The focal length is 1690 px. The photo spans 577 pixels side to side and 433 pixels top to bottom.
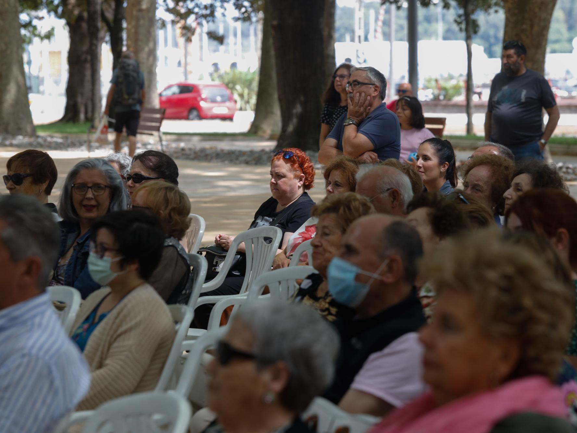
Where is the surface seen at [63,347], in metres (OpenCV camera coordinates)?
(-0.64, 0.37, 4.83)

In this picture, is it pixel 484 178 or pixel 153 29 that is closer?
pixel 484 178

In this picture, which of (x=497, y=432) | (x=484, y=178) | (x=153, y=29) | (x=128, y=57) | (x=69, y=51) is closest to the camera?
(x=497, y=432)

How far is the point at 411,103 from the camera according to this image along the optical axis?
660 inches

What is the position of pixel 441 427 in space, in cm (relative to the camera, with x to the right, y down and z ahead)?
(36, 49, 395)

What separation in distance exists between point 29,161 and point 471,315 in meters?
7.13

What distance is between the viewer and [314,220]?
1029 cm

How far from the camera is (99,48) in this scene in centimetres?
6318

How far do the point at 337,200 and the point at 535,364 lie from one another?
144 inches

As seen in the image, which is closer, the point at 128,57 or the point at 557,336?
the point at 557,336

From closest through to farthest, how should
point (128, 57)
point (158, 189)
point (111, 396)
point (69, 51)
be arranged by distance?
point (111, 396) < point (158, 189) < point (128, 57) < point (69, 51)

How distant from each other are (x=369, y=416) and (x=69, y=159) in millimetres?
31088

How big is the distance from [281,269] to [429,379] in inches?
178

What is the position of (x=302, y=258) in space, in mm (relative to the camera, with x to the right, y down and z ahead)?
(86, 251, 10132)

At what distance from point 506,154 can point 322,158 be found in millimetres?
1820

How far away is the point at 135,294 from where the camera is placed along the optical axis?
633cm

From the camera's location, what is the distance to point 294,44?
1297 inches

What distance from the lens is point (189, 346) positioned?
8.25 metres

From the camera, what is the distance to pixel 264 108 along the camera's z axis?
164 feet

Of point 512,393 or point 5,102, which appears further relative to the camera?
point 5,102

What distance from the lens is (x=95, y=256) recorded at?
657cm

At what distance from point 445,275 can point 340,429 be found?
1128mm

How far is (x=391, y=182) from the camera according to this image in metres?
9.11
